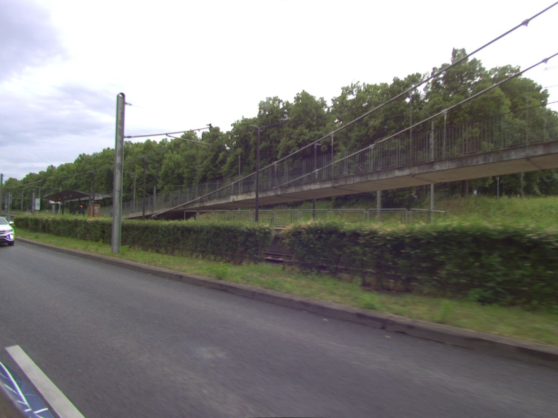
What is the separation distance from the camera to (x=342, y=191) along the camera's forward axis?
55.5ft

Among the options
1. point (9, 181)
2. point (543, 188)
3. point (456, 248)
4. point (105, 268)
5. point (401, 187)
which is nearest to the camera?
point (456, 248)

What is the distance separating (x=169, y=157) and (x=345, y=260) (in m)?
72.2

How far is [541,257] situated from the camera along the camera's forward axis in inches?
198

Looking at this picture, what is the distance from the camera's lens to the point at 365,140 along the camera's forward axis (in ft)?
135

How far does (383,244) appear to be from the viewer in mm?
6609

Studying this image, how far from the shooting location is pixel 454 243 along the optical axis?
5.72 meters

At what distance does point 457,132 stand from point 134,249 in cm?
3252

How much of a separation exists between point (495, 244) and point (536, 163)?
27.1ft

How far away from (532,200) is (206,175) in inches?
1852

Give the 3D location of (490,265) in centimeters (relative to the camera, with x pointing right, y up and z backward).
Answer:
(351, -91, -568)

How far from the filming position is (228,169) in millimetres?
56817

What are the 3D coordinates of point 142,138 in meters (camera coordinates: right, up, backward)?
(-5.11, 2.57, -13.21)

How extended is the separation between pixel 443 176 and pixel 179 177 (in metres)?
65.1

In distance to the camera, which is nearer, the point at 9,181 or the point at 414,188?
the point at 414,188

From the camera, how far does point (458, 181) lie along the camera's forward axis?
14981mm

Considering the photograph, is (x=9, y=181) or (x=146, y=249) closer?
(x=146, y=249)

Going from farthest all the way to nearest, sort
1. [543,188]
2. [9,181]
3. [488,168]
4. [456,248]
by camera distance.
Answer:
[543,188], [9,181], [488,168], [456,248]

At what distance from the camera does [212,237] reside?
10706 millimetres

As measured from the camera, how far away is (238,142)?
57.6 meters

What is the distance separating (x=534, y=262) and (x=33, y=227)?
112 ft

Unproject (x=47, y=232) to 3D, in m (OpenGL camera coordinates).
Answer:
(-17.00, -1.65, -26.04)
